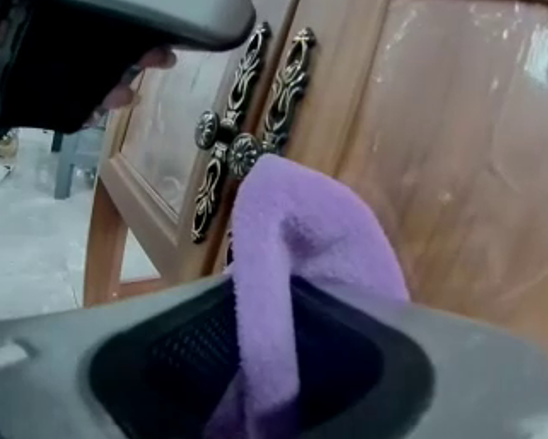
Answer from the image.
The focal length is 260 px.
Operator: Please report the distance between the lens and the cloth at (304, 239).
Robot: It's 10.1 cm away.
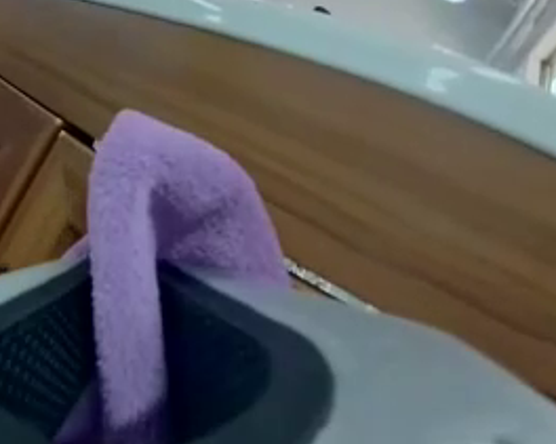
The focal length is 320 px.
Operator: Please report the distance between the lens and the cloth at (161, 236).
Robot: It's 9.1 cm away.
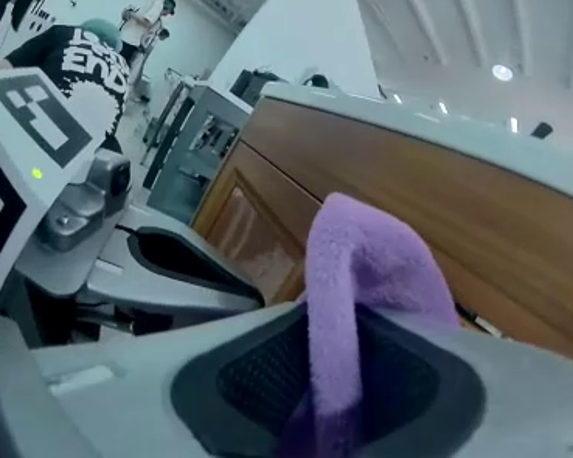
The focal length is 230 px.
Operator: Please report the distance between the lens and the point at (157, 170).
Robot: It's 155.3 cm away.
